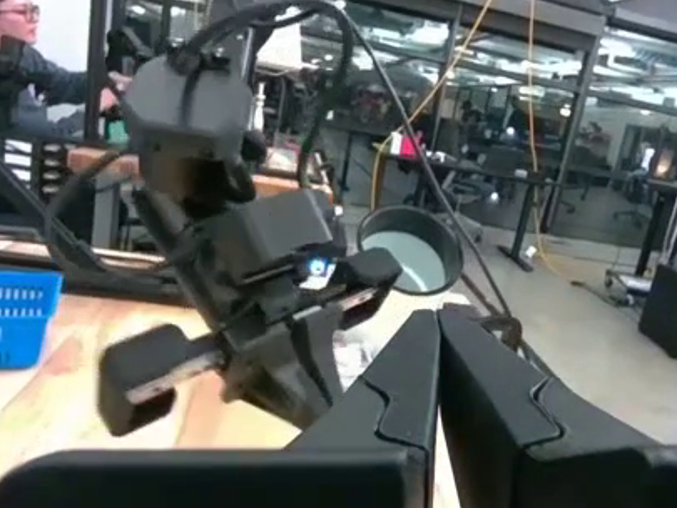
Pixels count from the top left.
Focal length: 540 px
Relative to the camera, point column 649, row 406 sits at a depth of 8 feet.
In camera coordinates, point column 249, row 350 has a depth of 1 foot.
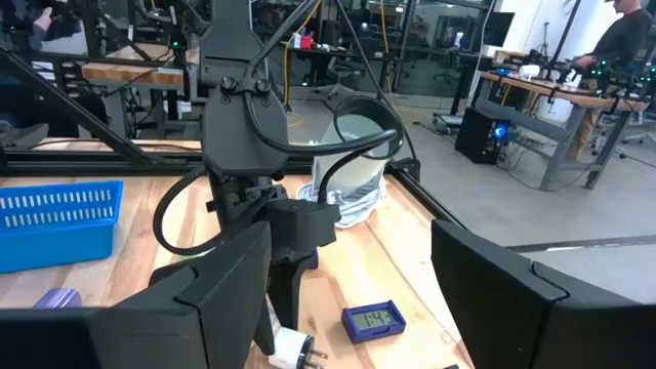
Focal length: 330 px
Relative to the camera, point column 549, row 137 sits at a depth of 10 feet.
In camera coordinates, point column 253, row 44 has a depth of 1 foot.
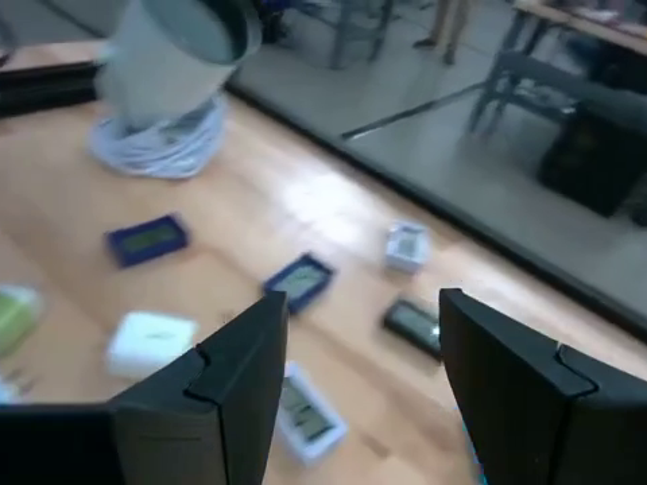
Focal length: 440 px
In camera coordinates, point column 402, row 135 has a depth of 9 feet.
